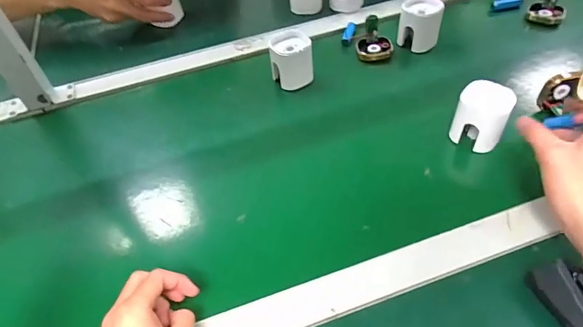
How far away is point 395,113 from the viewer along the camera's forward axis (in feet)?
1.857

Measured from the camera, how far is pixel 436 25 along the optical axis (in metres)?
0.627

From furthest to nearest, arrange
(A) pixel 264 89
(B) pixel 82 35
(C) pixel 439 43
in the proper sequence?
1. (B) pixel 82 35
2. (C) pixel 439 43
3. (A) pixel 264 89

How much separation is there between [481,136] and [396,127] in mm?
109

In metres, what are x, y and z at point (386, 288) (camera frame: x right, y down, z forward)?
(0.090, 0.119, 0.385)

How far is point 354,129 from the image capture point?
55.4cm

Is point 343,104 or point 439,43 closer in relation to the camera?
point 343,104

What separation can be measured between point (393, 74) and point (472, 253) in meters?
0.327

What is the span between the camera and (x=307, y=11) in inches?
29.10

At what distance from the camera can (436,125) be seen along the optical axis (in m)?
0.543

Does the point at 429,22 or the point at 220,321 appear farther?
the point at 429,22

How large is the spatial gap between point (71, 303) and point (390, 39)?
566mm

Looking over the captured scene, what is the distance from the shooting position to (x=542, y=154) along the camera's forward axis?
37.5 cm

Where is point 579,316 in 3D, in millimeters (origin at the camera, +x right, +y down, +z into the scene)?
(234, 125, 330)

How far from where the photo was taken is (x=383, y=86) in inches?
24.10

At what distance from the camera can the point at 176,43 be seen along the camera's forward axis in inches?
27.61

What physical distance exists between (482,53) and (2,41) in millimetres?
706

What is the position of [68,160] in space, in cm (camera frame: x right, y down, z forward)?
(-30.6, -0.5, 55.7)

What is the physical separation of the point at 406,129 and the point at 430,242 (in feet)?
0.602

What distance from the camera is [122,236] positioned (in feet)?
1.572

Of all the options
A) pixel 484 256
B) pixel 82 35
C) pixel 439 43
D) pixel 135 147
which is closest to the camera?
pixel 484 256

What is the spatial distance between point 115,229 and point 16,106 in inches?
12.21
